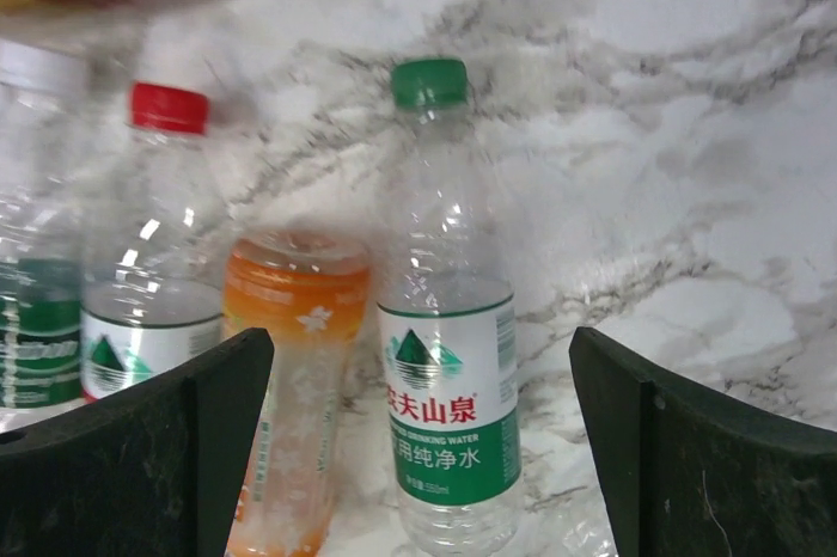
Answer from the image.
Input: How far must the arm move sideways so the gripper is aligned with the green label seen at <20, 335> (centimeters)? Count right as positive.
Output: -18.8
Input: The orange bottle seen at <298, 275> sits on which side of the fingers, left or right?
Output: left
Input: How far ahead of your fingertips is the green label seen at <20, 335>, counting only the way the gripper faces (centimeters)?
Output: 5.1
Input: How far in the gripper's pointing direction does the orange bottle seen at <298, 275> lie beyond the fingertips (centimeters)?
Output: 5.7
